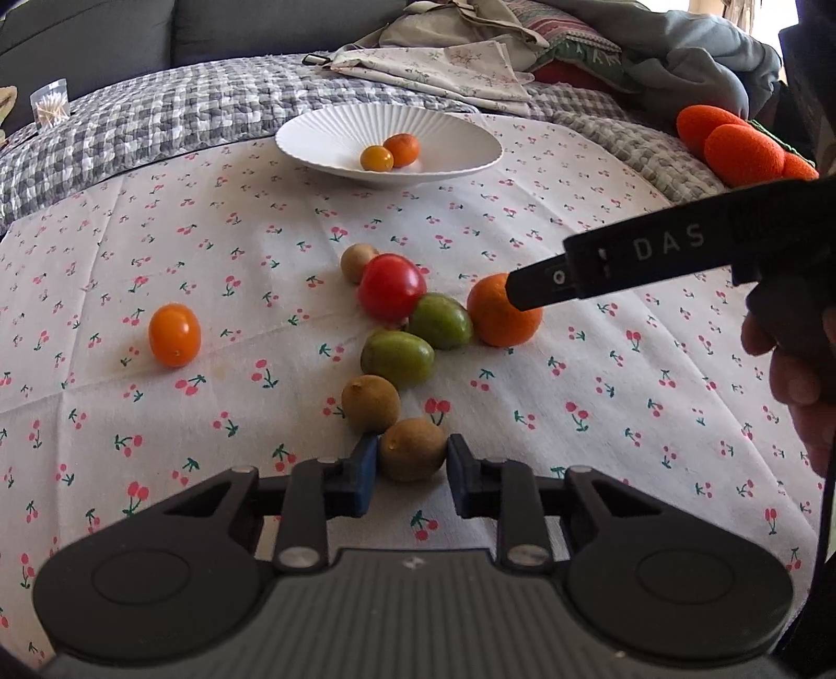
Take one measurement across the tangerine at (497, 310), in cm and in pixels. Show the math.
Physical span ≈ 4.2 cm
Endpoints: (473, 286), (527, 340)
Apparent span = √((527 - 473)² + (340 - 286)²) = 76 px
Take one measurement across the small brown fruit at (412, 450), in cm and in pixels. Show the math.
Physical span ≈ 2.4 cm
Endpoints: (411, 481), (414, 418)
Apparent span = √((414 - 411)² + (481 - 418)²) = 63 px
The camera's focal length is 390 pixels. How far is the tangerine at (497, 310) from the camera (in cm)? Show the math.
Distance from the camera = focal length · physical span / apparent span = 390 · 4.2 / 76 = 21.6 cm
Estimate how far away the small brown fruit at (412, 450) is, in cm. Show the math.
Distance from the camera = focal length · physical span / apparent span = 390 · 2.4 / 63 = 14.9 cm
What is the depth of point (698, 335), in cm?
24.6
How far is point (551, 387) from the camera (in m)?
0.202
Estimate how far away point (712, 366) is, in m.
0.226
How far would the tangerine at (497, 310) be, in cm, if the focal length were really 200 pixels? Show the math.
Distance from the camera = focal length · physical span / apparent span = 200 · 4.2 / 76 = 11.1 cm
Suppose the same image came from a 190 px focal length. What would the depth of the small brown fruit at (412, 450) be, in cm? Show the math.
Distance from the camera = focal length · physical span / apparent span = 190 · 2.4 / 63 = 7.2 cm
